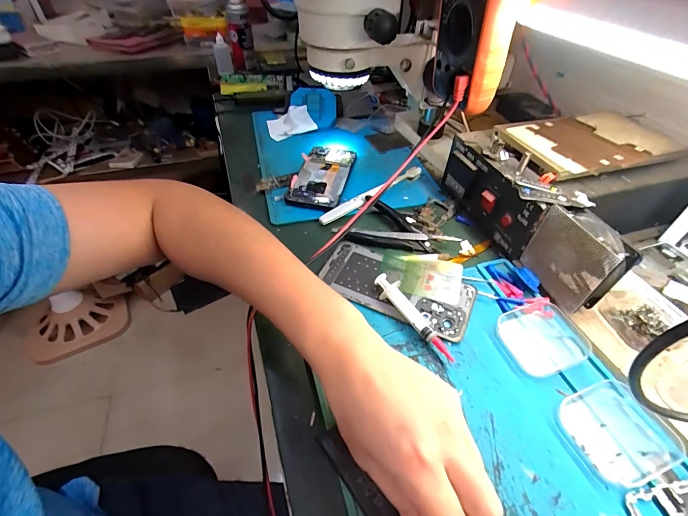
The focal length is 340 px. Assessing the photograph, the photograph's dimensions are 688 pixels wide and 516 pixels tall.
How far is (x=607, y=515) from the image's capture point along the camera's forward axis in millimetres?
227

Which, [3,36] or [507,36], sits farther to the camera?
[3,36]

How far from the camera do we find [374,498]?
0.742ft

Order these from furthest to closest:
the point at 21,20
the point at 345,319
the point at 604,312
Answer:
1. the point at 21,20
2. the point at 604,312
3. the point at 345,319

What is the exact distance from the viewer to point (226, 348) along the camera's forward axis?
1154 mm

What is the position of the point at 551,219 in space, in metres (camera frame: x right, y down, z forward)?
(0.206, -0.038, 0.337)

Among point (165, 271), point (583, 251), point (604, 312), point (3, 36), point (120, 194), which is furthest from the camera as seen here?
point (165, 271)

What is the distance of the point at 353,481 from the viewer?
0.234 metres

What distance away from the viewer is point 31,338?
1.105m

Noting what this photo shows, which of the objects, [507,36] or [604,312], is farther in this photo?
[604,312]

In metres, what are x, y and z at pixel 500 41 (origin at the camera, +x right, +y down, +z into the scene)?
(0.147, -0.203, 0.319)

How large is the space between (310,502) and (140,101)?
4.476 feet

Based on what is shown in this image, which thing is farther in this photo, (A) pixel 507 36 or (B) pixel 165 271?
(B) pixel 165 271

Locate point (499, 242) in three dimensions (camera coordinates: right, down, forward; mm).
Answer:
(181, -18, 393)

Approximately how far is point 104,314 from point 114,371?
0.219 m

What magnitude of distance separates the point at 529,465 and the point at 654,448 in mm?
96

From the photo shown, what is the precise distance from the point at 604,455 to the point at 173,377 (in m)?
1.141

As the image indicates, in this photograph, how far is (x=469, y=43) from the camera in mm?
333

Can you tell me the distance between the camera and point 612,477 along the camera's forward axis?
24.2cm

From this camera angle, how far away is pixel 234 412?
40.70 inches

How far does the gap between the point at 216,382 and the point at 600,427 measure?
41.60 inches

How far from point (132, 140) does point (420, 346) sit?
110.1 cm

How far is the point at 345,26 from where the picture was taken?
0.393m
